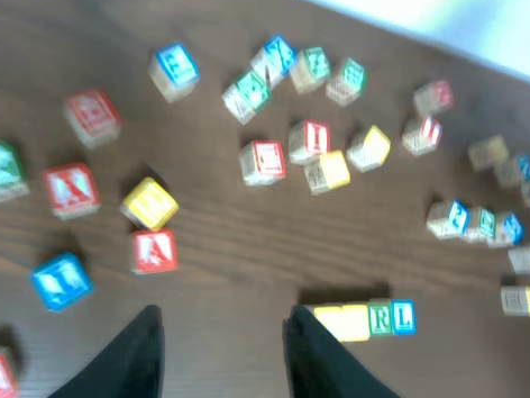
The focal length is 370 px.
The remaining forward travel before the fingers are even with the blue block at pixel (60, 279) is one hundred thirty-one millimetres.
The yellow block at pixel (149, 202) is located two hundred three millimetres from the end effector's fingertips.
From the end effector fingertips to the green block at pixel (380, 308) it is three hundred four millimetres.
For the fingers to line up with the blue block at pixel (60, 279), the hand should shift one hundred twelve millimetres to the left.
